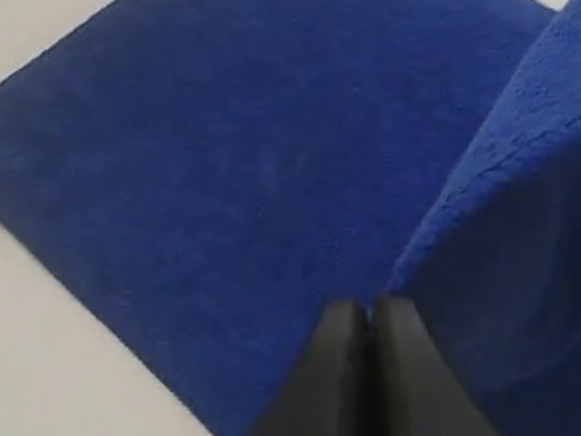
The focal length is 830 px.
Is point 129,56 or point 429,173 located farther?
point 129,56

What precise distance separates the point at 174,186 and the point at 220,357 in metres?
0.09

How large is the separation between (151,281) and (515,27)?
0.749 ft

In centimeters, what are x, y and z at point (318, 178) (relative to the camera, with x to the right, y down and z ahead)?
(1.4, -1.9, 40.5)

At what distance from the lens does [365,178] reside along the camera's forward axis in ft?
1.32

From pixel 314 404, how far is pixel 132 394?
306 millimetres

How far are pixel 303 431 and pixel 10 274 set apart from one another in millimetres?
359

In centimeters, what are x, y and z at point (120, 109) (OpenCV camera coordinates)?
(-9.0, -5.8, 44.8)

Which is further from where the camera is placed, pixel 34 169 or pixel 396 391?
pixel 34 169

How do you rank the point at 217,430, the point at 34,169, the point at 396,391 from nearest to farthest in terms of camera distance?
the point at 396,391
the point at 217,430
the point at 34,169

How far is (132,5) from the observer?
484 millimetres

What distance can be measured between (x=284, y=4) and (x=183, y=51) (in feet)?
0.20

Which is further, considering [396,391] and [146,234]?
[146,234]

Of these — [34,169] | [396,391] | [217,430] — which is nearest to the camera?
[396,391]

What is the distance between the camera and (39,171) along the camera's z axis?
0.44m

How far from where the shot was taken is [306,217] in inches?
15.61

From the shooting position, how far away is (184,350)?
1.248 ft

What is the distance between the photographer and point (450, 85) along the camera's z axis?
0.42 meters

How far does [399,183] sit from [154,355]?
0.14 meters

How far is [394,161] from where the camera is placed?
0.40 m

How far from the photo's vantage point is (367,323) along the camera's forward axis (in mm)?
107

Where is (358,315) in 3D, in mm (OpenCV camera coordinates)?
(9, 13, 110)

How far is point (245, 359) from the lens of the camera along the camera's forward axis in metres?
0.37
